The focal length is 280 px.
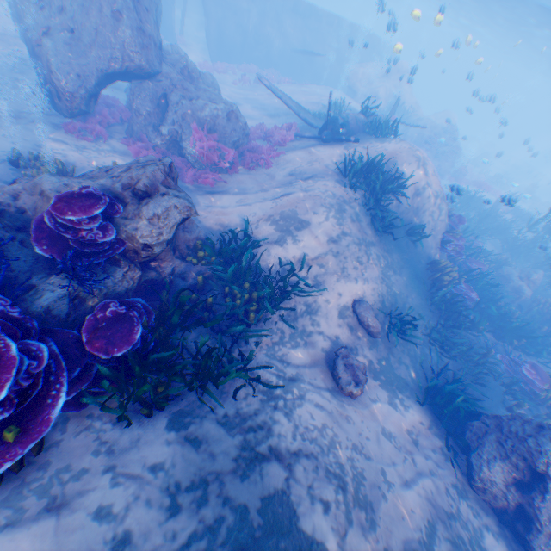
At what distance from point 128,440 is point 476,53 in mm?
94743

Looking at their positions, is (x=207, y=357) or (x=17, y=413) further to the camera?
(x=207, y=357)

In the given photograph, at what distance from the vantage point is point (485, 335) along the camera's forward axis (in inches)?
444

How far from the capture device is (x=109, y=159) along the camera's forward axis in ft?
33.2

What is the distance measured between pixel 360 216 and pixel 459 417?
6.75 m

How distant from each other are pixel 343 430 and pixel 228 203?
310 inches

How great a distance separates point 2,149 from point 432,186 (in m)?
15.4

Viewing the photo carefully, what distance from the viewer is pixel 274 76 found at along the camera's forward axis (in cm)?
2759

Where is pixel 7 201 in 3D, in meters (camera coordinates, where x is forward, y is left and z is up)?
(5.10, 4.96, 1.36)

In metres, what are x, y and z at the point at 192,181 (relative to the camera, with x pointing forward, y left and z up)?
(10.55, 3.18, 3.61)

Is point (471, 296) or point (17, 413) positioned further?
point (471, 296)

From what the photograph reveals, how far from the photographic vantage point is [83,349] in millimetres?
4273

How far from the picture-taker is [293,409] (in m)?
5.58

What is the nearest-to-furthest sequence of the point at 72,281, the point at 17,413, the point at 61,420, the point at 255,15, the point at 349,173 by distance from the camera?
the point at 17,413, the point at 61,420, the point at 72,281, the point at 349,173, the point at 255,15

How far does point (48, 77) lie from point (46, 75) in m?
0.16

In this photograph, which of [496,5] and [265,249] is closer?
[265,249]

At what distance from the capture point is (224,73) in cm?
2298

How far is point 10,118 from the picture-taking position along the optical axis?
9.49m

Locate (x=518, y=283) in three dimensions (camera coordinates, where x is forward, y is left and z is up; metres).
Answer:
(14.12, -12.46, -0.42)

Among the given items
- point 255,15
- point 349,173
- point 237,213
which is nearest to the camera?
point 237,213

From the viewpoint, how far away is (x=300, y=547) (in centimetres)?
349

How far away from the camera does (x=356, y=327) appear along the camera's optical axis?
8.39 metres

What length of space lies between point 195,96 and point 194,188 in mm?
4203
